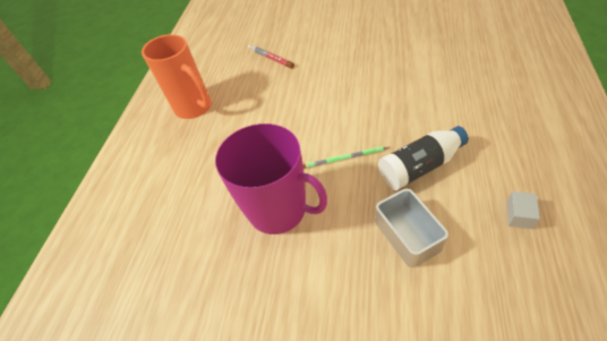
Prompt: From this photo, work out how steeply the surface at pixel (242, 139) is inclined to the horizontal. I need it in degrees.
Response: About 89 deg.

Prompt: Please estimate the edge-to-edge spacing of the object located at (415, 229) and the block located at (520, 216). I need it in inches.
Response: About 3.6in.

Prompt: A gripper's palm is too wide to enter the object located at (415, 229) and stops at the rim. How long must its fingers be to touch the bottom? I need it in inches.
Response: About 1.3in.

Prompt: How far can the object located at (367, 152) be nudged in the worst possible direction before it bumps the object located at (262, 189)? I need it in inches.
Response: About 1.2in.

